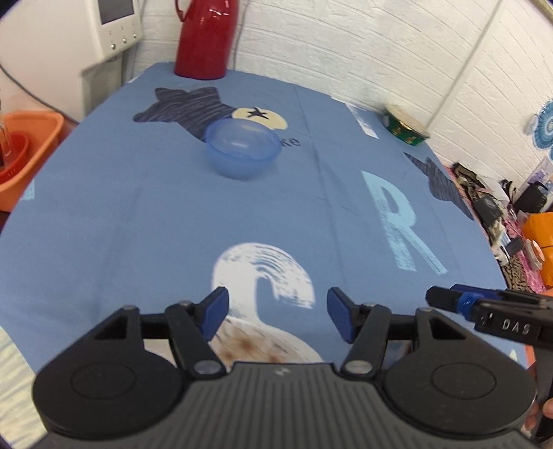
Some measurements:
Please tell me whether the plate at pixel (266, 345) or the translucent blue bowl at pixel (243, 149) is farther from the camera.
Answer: It would be the translucent blue bowl.
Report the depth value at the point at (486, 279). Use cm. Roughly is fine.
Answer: 38 cm.
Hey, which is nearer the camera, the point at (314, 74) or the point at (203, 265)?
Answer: The point at (203, 265), I think.
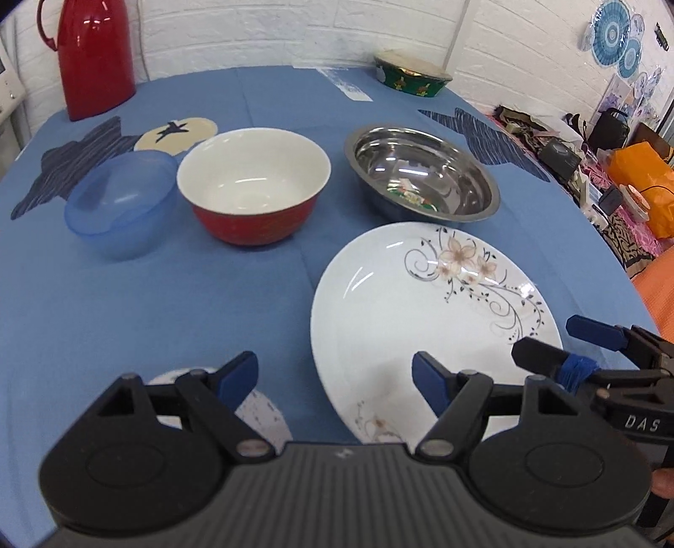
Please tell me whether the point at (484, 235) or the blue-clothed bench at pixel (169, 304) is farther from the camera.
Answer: It would be the point at (484, 235).
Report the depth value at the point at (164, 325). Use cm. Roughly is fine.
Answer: 18 cm.
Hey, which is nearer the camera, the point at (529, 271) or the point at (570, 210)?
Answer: The point at (529, 271), I think.
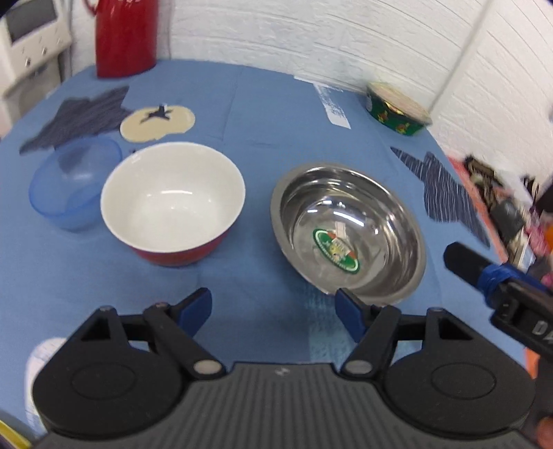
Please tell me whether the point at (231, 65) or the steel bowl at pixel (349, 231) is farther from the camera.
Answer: It would be the point at (231, 65).
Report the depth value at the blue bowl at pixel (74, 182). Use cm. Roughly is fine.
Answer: 21 cm.
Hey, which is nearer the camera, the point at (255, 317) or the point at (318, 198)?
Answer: The point at (255, 317), I think.
